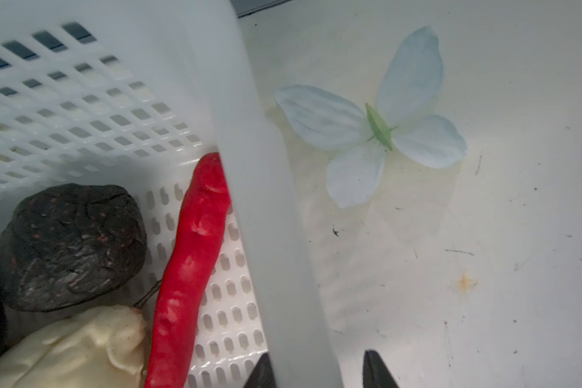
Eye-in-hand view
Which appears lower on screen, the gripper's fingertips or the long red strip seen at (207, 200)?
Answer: the gripper's fingertips
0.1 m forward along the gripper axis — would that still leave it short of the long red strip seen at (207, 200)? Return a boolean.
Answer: false
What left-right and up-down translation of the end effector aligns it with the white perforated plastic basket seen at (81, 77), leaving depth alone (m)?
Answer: left: 0.089 / up: 0.081
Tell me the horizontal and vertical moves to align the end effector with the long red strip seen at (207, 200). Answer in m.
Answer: left: 0.058 / up: 0.021
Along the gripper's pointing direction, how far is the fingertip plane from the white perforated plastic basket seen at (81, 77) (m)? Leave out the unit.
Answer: 0.057
